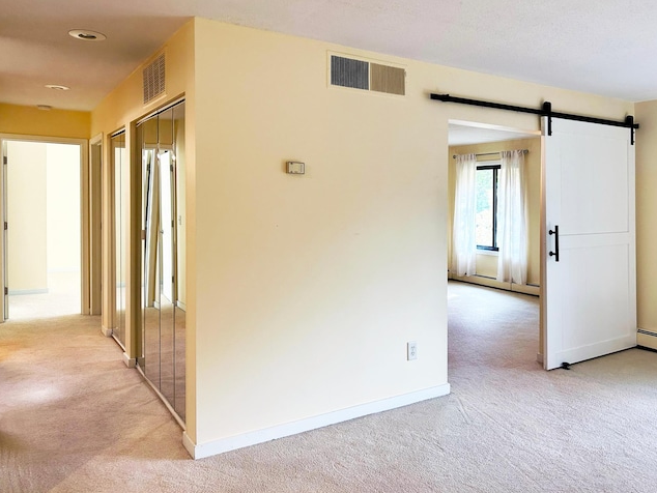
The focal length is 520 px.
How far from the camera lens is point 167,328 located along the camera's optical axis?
3.61m

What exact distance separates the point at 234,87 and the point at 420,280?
5.91ft

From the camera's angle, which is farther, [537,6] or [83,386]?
[83,386]

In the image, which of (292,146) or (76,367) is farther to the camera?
(76,367)

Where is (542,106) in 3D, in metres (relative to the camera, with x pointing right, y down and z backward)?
(1.76, -1.15, -4.29)

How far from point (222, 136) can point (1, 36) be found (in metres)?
1.61

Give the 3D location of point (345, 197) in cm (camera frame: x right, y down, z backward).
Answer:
(11, -31, -333)

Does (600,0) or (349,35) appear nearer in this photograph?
(600,0)

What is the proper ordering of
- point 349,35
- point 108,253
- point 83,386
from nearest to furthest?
point 349,35, point 83,386, point 108,253

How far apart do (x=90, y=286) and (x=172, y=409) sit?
11.7 feet

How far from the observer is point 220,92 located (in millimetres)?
2855

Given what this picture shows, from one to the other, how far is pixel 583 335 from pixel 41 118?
605cm

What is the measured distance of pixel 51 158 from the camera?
392 inches

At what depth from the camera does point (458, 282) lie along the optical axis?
368 inches

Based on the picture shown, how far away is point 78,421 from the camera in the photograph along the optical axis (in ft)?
10.9

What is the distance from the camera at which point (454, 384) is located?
403cm

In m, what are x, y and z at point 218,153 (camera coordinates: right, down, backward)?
(-0.61, -0.51, -2.87)

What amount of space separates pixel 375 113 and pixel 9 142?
610 centimetres

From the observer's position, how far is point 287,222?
3.11 m

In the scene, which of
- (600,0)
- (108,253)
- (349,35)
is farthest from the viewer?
(108,253)

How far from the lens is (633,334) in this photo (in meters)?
5.11

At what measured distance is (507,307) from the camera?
7.15 meters

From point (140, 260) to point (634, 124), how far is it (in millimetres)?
4689
